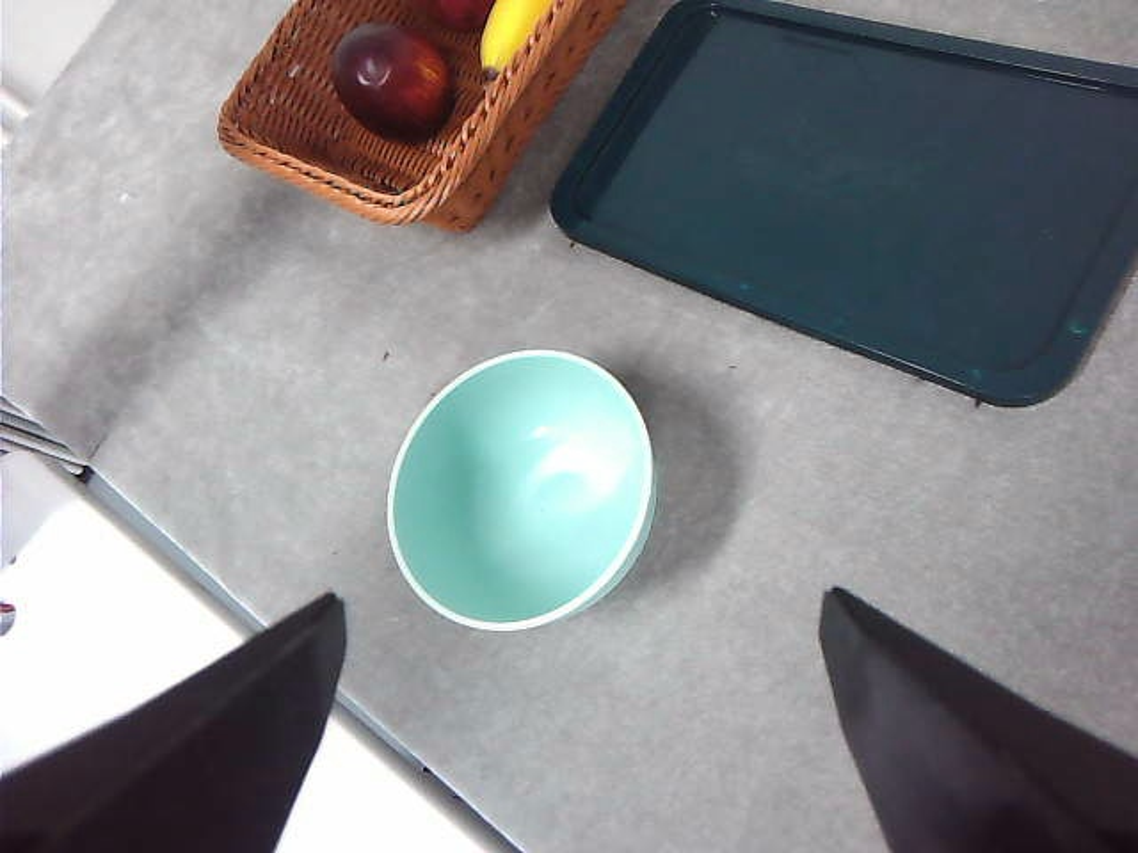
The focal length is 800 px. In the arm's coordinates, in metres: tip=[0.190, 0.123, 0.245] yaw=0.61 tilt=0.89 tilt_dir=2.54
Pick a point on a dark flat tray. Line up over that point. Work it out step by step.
Dark flat tray: pixel (854, 187)
Where the gripper would land: (808, 734)
Gap right in the image ≈ 0.050 m
Gap up in the image ≈ 0.239 m
Image right, in the arm's axes = (cos(yaw), sin(yaw)) = (cos(0.61), sin(0.61)) = (0.820, 0.573)
Image up, in the arm's axes = (-sin(yaw), cos(yaw)) = (-0.573, 0.820)
Move = gap right × image right + gap up × image up = 0.050 × (0.820, 0.573) + 0.239 × (-0.573, 0.820) = (-0.096, 0.225) m
New position = tip + move = (0.190, 0.123) + (-0.096, 0.225) = (0.094, 0.348) m
Distance to move = √((-0.096)² + 0.225²) = 0.245 m
Lined up already (within 0.02 m)? 0.245 ≥ 0.02, so no
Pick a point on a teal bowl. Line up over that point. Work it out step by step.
Teal bowl: pixel (520, 489)
Where the gripper would land: (808, 734)
Gap right in the image ≈ -0.122 m
Gap up in the image ≈ 0.112 m
Image right, in the arm's axes = (cos(yaw), sin(yaw)) = (cos(0.61), sin(0.61)) = (0.820, 0.573)
Image up, in the arm's axes = (-sin(yaw), cos(yaw)) = (-0.573, 0.820)
Move = gap right × image right + gap up × image up = -0.122 × (0.820, 0.573) + 0.112 × (-0.573, 0.820) = (-0.164, 0.022) m
New position = tip + move = (0.190, 0.123) + (-0.164, 0.022) = (0.026, 0.145) m
Distance to move = √((-0.164)² + 0.022²) = 0.165 m
Lined up already (within 0.02 m)? 0.165 ≥ 0.02, so no
